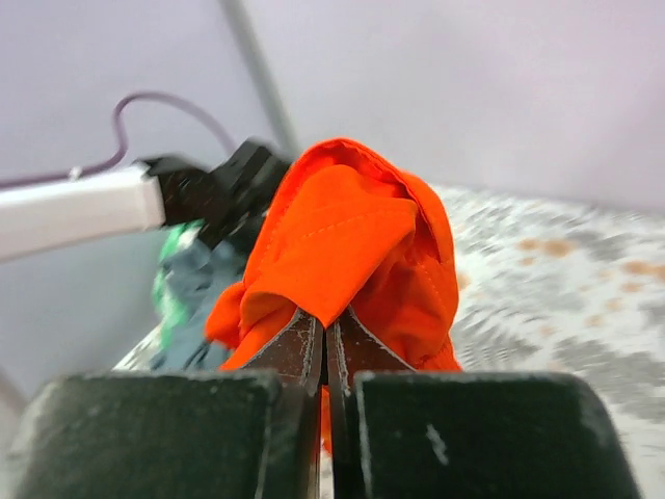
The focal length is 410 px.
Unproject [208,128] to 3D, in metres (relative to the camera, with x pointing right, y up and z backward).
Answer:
(-0.259, 0.260, -0.859)

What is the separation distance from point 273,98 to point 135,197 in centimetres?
66.1

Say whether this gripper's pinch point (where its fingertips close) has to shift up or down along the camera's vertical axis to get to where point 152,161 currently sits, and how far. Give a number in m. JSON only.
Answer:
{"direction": "up", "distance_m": 0.107}

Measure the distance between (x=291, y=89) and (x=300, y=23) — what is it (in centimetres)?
16.0

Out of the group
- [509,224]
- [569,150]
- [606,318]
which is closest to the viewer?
[606,318]

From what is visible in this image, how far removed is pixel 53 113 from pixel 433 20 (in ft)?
2.035

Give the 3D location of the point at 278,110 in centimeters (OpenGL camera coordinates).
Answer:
(-12.5, 33.8, -97.8)

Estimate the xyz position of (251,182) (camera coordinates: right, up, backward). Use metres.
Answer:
(-0.089, 0.077, -0.459)

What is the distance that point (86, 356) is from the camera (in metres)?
0.767

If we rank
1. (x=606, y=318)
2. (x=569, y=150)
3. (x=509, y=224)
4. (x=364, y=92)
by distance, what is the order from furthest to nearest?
(x=364, y=92) > (x=509, y=224) > (x=569, y=150) > (x=606, y=318)

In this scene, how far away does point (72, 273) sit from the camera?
2.344 feet

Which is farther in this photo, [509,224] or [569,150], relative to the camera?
[509,224]

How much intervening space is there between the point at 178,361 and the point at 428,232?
20.04 inches

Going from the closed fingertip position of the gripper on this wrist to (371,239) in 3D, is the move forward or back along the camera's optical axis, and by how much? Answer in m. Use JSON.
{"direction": "back", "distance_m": 0.031}

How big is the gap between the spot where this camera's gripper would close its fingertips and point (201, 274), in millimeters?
445

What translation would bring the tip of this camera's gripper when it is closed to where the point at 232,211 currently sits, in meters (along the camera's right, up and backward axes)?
(-0.107, 0.061, -0.300)

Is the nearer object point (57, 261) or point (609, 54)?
point (609, 54)

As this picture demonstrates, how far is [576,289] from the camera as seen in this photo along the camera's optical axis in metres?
0.576

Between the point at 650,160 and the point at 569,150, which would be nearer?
the point at 650,160

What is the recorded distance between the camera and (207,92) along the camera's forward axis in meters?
0.838

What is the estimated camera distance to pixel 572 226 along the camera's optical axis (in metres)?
0.662

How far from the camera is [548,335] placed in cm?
54.0

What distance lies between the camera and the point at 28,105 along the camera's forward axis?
61.4 centimetres

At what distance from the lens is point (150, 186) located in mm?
378

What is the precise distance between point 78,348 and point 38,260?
18.6 centimetres

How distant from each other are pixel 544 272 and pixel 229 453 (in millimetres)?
670

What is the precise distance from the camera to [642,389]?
1.507 feet
